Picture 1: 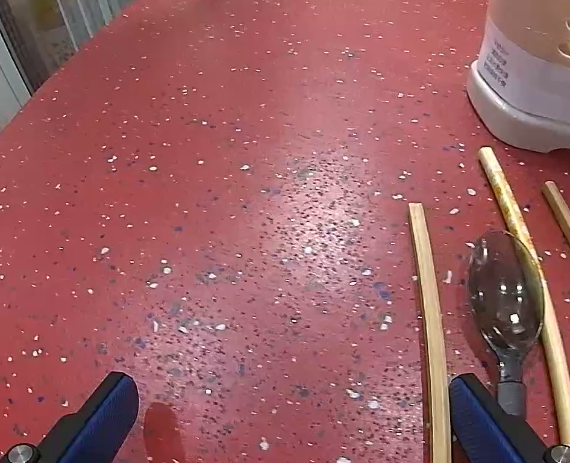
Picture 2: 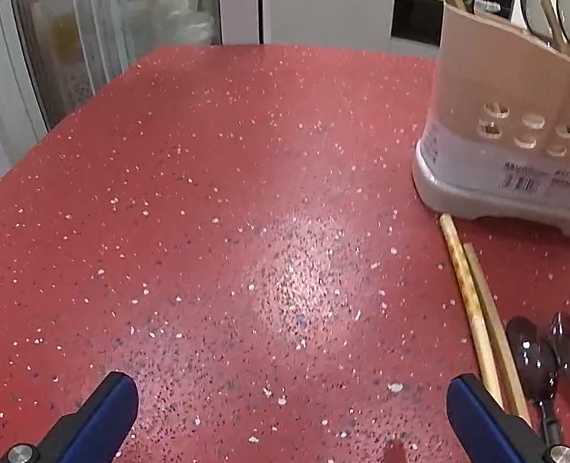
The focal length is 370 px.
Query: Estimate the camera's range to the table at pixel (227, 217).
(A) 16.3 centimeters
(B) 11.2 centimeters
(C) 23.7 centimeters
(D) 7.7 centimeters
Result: C
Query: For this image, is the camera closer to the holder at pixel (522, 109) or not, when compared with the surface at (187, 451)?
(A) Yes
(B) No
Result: B
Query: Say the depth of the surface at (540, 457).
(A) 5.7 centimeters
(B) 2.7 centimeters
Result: A
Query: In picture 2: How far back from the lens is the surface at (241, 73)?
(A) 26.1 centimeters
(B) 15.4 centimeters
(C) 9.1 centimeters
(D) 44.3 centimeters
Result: D
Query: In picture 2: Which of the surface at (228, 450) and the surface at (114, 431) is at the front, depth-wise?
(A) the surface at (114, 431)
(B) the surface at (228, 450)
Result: A
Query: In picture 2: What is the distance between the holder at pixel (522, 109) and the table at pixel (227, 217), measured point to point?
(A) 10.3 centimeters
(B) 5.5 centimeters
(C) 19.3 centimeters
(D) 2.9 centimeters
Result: C
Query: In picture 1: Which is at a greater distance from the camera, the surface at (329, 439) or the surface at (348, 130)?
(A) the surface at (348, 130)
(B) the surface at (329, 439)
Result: A
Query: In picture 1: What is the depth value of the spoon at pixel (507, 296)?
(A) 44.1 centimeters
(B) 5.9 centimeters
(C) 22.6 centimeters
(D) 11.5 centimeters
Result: D
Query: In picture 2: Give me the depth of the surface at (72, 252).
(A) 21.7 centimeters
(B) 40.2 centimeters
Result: A
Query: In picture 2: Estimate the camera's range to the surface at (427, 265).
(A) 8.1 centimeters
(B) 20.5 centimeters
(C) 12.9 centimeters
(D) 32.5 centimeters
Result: B
